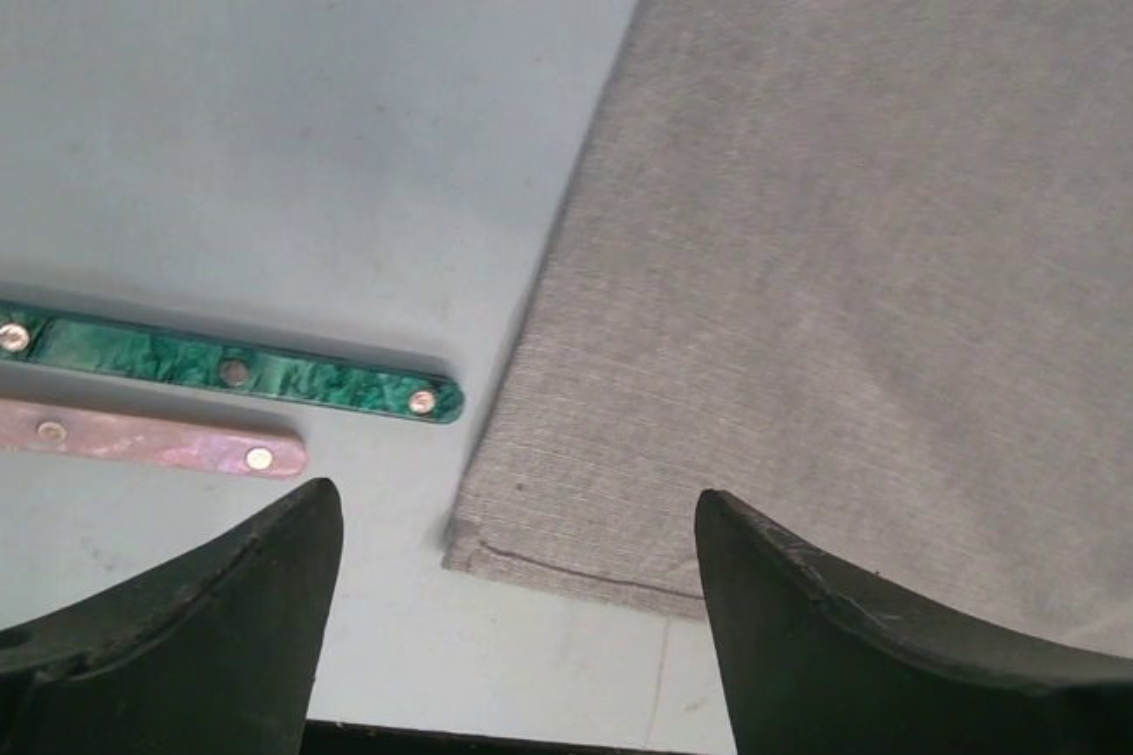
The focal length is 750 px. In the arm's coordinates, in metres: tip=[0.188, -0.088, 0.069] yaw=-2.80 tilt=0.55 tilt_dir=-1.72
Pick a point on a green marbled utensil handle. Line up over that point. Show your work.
Green marbled utensil handle: pixel (0, 330)
Spot straight below the gripper: (453, 406)
Gap right in the image ≈ -0.100 m
Gap up in the image ≈ 0.030 m
Image right, in the arm's axes = (cos(yaw), sin(yaw)) = (cos(-2.80), sin(-2.80)) = (-0.942, -0.335)
Image up, in the arm's axes = (-sin(yaw), cos(yaw)) = (0.335, -0.942)
Move = gap right × image right + gap up × image up = -0.100 × (-0.942, -0.335) + 0.030 × (0.335, -0.942) = (0.104, 0.005) m
Target = tip + move = (0.188, -0.088) + (0.104, 0.005) = (0.292, -0.083) m
Distance to move = √(0.104² + 0.005²) = 0.104 m
Lined up to begin with (within 0.02 m)? 0.104 ≥ 0.02, so no
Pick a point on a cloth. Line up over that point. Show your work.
Cloth: pixel (893, 312)
Spot straight below the gripper: (453, 406)
Gap right in the image ≈ 0.143 m
Gap up in the image ≈ 0.014 m
Image right, in the arm's axes = (cos(yaw), sin(yaw)) = (cos(-2.80), sin(-2.80)) = (-0.942, -0.335)
Image up, in the arm's axes = (-sin(yaw), cos(yaw)) = (0.335, -0.942)
Move = gap right × image right + gap up × image up = 0.143 × (-0.942, -0.335) + 0.014 × (0.335, -0.942) = (-0.130, -0.061) m
Target = tip + move = (0.188, -0.088) + (-0.130, -0.061) = (0.058, -0.149) m
Distance to move = √((-0.130)² + (-0.061)²) = 0.144 m
Lined up to begin with (within 0.02 m)? 0.144 ≥ 0.02, so no
